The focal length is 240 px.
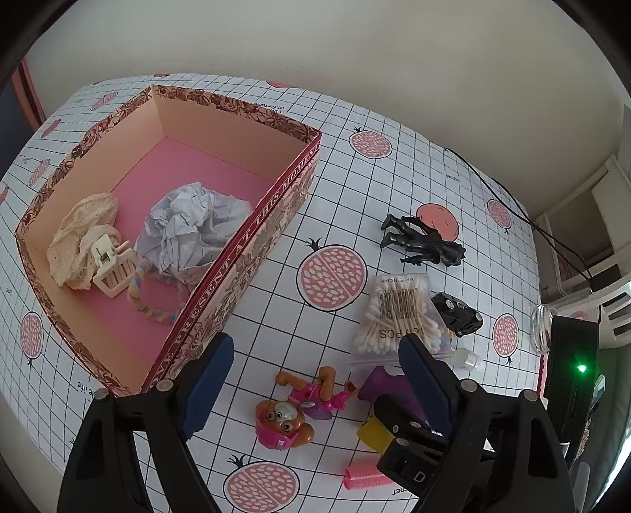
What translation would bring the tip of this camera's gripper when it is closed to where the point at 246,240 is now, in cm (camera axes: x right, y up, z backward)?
(-4.1, 5.3, -1.2)

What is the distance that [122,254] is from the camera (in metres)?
0.161

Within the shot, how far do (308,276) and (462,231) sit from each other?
0.230m

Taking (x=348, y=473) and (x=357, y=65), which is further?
(x=357, y=65)

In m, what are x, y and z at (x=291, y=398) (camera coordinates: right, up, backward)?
(-0.018, -0.097, -0.166)

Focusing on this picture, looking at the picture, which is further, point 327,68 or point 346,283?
point 327,68

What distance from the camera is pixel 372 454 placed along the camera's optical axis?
175 mm

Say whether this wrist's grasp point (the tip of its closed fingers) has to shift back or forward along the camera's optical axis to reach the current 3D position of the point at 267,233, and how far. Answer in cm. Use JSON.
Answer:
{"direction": "forward", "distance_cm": 4.3}

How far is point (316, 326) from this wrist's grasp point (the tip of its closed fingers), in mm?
82

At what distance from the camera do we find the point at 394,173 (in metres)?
0.301

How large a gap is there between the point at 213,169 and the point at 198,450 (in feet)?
0.959

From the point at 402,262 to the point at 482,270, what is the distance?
0.454ft

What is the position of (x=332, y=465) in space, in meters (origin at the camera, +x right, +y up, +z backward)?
(0.016, -0.175, -0.166)

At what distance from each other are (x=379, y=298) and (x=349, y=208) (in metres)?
0.113

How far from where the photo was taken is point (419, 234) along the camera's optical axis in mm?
245

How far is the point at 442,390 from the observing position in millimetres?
67

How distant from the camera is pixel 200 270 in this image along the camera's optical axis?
16.1cm

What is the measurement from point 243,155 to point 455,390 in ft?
0.877

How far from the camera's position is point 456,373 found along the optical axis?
0.218 m

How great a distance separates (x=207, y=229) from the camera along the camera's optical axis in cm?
16.3

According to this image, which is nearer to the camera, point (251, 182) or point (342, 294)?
point (342, 294)

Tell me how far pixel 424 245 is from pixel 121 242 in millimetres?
326

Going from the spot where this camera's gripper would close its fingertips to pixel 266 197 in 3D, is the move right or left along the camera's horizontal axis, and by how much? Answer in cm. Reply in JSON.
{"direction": "left", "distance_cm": 2.9}

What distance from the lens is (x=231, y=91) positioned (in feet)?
1.033

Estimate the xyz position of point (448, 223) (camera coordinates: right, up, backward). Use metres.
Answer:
(0.182, 0.065, -0.290)

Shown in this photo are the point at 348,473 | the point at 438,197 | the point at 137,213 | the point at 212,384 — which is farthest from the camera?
the point at 438,197

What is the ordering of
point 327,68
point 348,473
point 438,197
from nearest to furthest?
point 348,473 < point 438,197 < point 327,68
